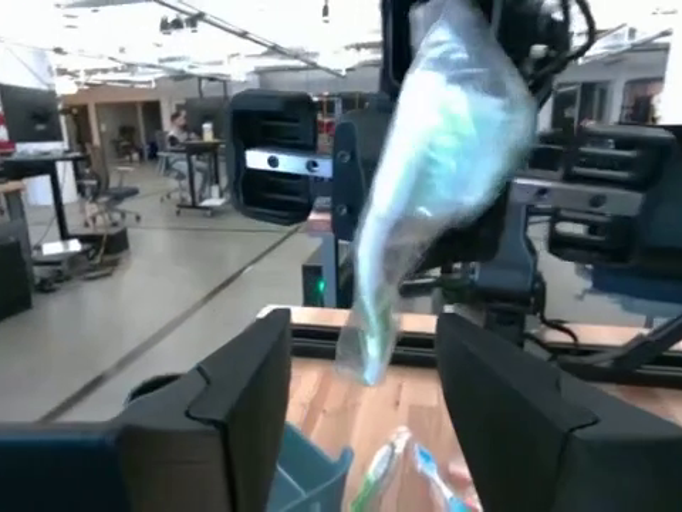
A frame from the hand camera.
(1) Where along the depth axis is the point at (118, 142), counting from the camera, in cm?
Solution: About 555.3 centimeters from the camera.
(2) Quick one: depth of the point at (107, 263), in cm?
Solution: Somewhere near 433.0 centimeters.
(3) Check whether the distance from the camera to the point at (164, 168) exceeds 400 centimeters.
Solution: yep
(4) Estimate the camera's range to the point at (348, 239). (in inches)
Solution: It's about 8.4 inches away.
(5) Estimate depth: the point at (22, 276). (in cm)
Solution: Its depth is about 318.3 centimeters.
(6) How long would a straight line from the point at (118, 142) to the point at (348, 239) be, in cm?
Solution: That's roughly 615.6 centimeters.
